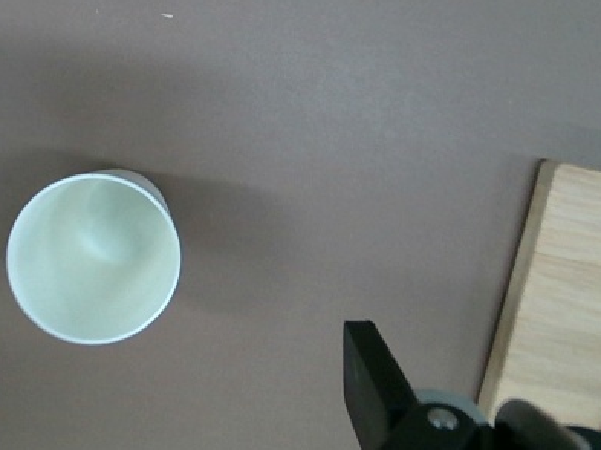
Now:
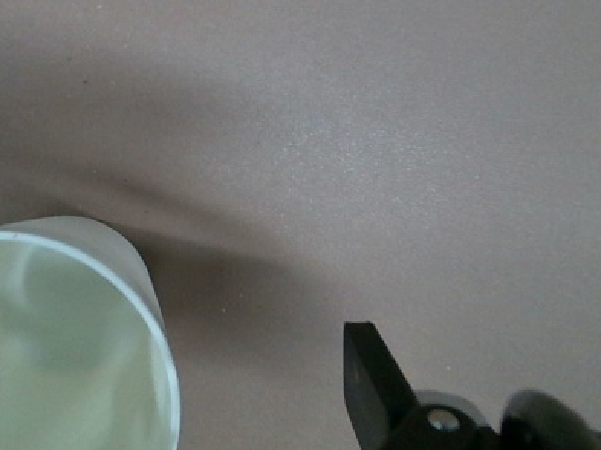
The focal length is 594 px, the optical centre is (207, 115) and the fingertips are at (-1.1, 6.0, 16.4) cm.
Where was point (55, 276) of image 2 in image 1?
[110, 201]
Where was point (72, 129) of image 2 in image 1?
[107, 112]
